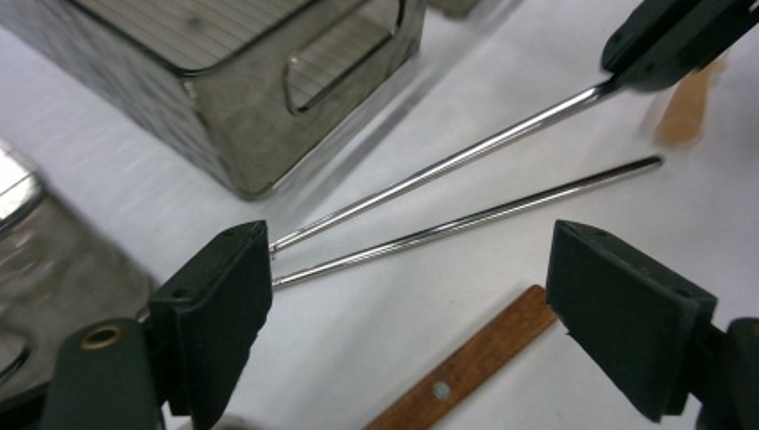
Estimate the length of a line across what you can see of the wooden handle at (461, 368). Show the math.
True size ≈ 1.3 cm
Edge pixels: (452, 357), (477, 387)
Size in pixels = √((477 − 452)² + (387 − 357)²) = 39 px
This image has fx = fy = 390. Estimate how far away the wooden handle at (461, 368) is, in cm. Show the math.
Depth = focal length × true size ÷ size in pixels = 390 × 1.3 ÷ 39 = 13.0 cm
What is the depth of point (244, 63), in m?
0.129
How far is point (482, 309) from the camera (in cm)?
16.3
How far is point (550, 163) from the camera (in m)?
0.204
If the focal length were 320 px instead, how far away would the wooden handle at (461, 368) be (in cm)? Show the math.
Depth = focal length × true size ÷ size in pixels = 320 × 1.3 ÷ 39 = 10.7 cm
